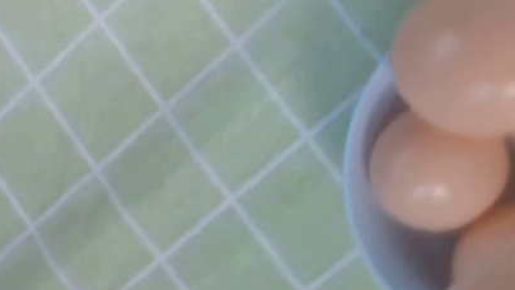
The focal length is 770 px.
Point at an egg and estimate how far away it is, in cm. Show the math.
Location: (434, 179)
Endpoints: (371, 157), (498, 196)
Size in the image = sqrt((498 - 371)^2 + (196 - 157)^2) = 133 px
Real size ≈ 4.2 cm
Distance from the camera = focal length * real size / size in the image = 770 * 4.2 / 133 = 24.3 cm
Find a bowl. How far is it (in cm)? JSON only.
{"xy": [408, 260], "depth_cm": 26.1}
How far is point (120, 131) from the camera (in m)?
0.33
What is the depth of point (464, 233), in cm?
25.7
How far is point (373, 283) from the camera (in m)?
0.30
